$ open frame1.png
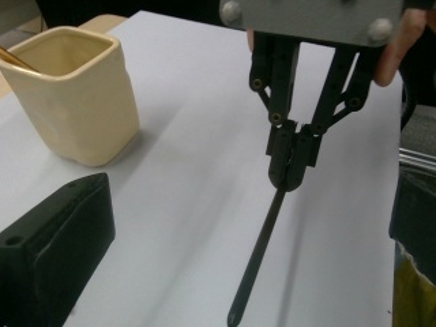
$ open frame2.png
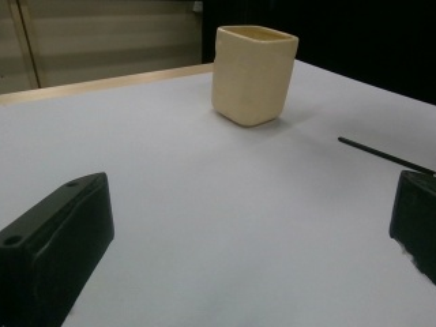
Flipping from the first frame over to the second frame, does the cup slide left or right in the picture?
right

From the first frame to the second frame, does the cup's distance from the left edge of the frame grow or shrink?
grow

